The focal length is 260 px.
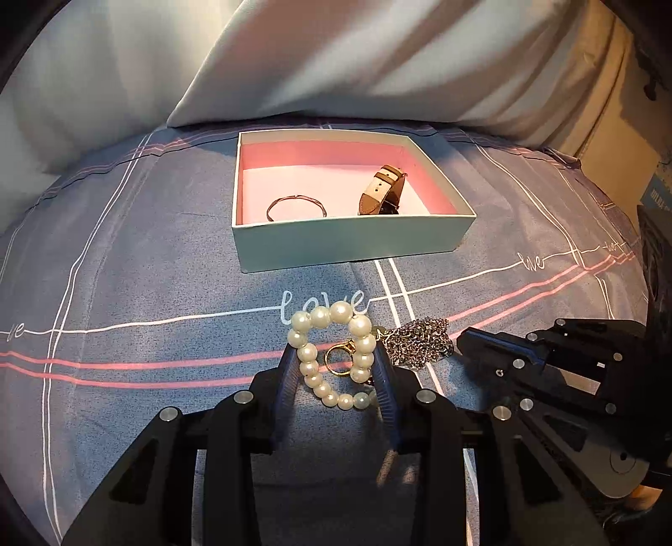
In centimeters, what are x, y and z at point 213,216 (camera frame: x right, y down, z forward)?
(-11.3, -6.1, 21.5)

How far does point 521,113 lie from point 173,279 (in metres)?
0.694

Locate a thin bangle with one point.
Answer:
(294, 206)

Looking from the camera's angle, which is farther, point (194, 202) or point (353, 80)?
point (353, 80)

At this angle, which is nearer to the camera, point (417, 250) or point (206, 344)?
point (206, 344)

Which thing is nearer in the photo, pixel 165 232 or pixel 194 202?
pixel 165 232

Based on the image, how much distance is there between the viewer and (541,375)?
95 mm

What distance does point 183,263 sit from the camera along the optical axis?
181mm

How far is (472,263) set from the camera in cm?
22.3

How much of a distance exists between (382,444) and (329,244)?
137 mm

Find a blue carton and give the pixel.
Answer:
(657, 198)

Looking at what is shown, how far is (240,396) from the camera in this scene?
0.077 metres

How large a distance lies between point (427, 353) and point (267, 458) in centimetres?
12.4

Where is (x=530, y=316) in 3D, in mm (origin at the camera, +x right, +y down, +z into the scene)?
(181, 32, 189)

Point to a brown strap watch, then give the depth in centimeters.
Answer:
[380, 191], 19.4 centimeters

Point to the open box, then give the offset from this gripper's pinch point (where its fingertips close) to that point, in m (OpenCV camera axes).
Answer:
(349, 244), offset (0.010, -0.063, 0.058)

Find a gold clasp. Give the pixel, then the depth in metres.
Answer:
(338, 357), 0.158 metres

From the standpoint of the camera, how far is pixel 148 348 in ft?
0.453

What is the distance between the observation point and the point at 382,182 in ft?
0.636

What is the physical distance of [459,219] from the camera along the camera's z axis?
0.195 m

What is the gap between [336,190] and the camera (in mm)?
259

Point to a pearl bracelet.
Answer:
(328,319)

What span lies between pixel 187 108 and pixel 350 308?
14.57 inches
